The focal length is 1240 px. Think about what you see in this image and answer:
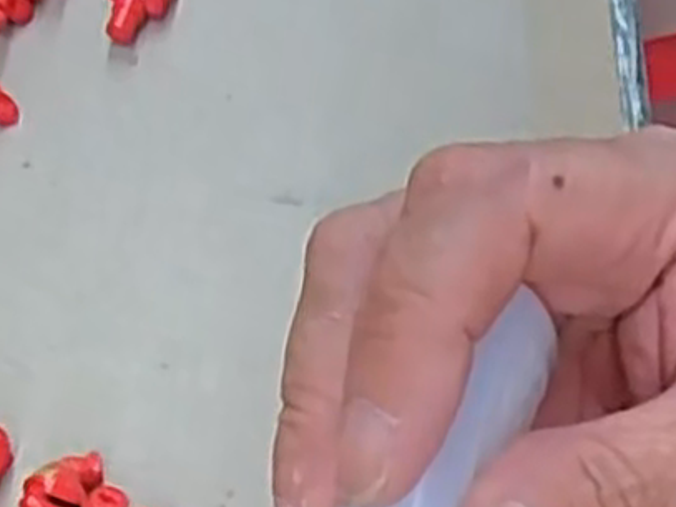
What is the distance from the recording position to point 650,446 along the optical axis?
7.15 inches

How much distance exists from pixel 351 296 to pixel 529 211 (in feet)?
0.10

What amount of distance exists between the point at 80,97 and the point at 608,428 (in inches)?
6.96

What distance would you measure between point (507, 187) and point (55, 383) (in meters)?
0.13

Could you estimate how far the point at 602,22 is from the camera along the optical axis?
338 mm

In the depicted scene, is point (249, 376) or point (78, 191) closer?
point (249, 376)

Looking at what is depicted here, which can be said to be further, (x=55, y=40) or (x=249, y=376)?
(x=55, y=40)

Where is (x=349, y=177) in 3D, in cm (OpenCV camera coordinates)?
(0.3, -1.8, 30.1)

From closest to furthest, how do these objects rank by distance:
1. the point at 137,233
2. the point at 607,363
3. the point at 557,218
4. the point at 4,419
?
the point at 557,218
the point at 607,363
the point at 4,419
the point at 137,233

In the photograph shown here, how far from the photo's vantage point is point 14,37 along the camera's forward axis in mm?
322

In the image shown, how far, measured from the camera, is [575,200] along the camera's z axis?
17.8 cm

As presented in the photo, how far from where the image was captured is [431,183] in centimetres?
17.6

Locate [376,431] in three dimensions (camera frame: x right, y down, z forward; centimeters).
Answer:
(0.5, 2.4, 16.7)

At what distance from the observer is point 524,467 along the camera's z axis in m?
0.18

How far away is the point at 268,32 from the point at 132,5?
0.115 ft

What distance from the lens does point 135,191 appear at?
297 mm

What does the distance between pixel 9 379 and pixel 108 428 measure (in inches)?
1.00

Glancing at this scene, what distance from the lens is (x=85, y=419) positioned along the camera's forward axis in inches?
10.38

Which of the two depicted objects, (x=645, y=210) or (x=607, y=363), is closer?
(x=645, y=210)

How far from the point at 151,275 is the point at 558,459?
0.428 feet

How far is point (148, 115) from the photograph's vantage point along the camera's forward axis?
310mm

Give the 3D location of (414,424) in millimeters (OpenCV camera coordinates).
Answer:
(10, 23, 165)

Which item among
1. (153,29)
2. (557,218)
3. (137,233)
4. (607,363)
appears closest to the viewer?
(557,218)
